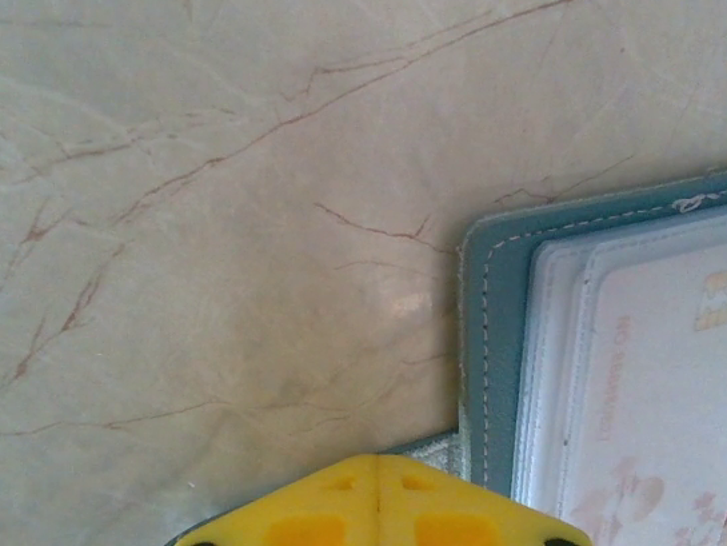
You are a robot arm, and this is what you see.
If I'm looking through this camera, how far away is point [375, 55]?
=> 6.8 cm.
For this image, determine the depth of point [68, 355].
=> 6.9 cm.
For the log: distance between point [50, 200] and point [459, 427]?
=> 7.4 cm.
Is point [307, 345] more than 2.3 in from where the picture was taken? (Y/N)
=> Y.
